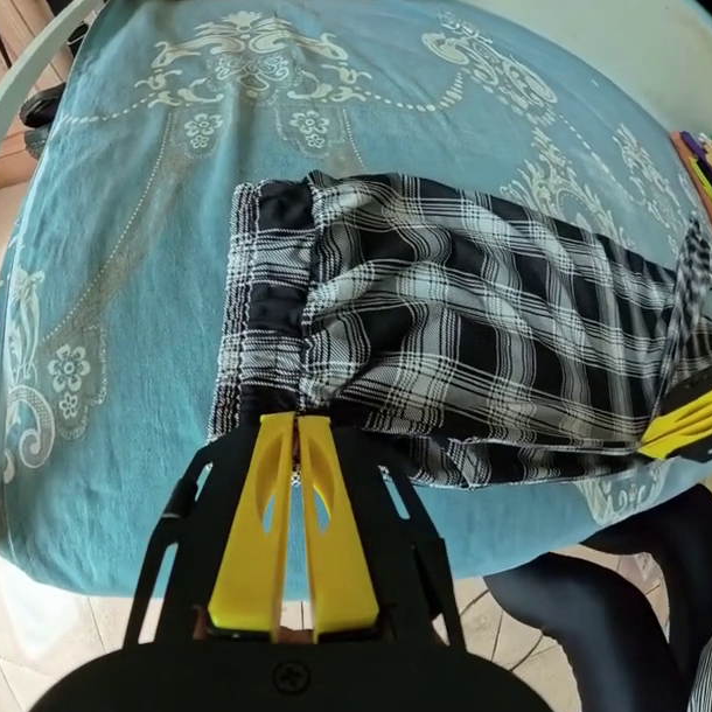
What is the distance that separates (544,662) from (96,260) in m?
1.788

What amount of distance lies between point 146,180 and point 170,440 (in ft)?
0.816

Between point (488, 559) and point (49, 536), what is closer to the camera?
point (49, 536)

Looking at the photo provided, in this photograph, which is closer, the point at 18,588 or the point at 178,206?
the point at 178,206

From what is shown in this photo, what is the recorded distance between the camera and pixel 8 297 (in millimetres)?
200

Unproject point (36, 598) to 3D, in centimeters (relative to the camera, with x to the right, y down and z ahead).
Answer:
(-105.0, 75.7, 52.9)

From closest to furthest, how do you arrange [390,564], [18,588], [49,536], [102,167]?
[390,564]
[49,536]
[102,167]
[18,588]

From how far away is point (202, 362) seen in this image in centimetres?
23.3

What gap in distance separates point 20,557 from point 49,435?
0.119m

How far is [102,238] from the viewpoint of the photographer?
234mm

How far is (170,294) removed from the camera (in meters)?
0.239

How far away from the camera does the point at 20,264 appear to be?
0.209 meters

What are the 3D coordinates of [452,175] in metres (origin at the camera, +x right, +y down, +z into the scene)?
(0.110, -0.199, 0.338)

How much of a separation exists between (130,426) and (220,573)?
0.682 feet

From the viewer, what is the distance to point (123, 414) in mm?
208

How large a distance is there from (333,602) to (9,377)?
0.329 metres

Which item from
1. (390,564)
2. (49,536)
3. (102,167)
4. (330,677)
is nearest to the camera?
(330,677)

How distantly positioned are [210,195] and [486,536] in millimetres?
394

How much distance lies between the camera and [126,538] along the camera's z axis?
0.608ft

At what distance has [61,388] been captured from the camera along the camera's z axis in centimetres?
19.8

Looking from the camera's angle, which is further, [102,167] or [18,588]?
[18,588]

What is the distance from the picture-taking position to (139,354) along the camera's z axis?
8.75 inches

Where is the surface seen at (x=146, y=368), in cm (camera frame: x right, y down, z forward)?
(-16.0, 0.3, 22.1)
